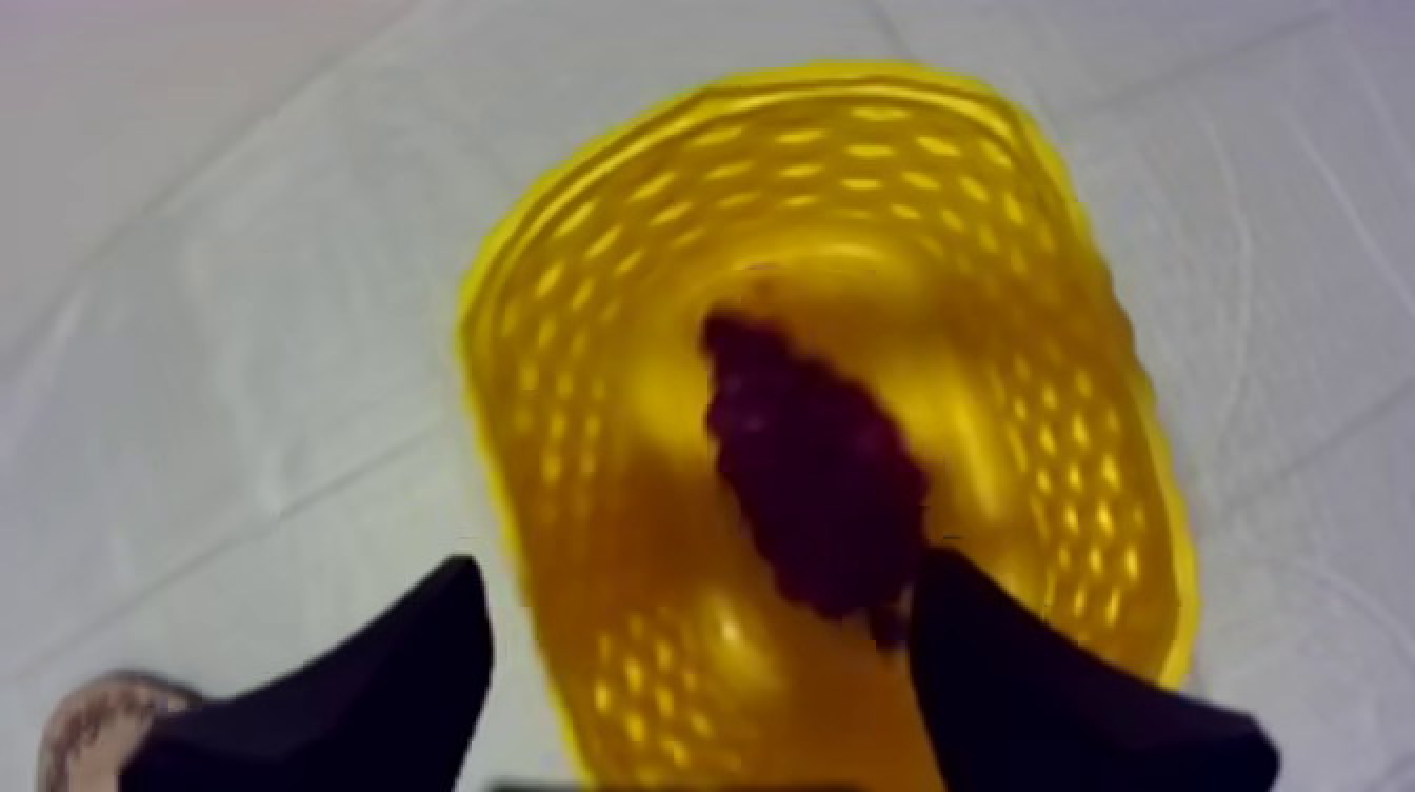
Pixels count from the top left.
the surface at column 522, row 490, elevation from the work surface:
9.7 centimetres.
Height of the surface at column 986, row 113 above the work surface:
9.9 centimetres.
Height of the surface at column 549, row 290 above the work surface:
8.1 centimetres.
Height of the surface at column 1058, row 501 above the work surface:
4.3 centimetres.
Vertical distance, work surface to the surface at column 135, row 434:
0.0 centimetres.
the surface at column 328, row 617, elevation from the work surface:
0.0 centimetres.
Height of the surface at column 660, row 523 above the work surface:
1.9 centimetres.
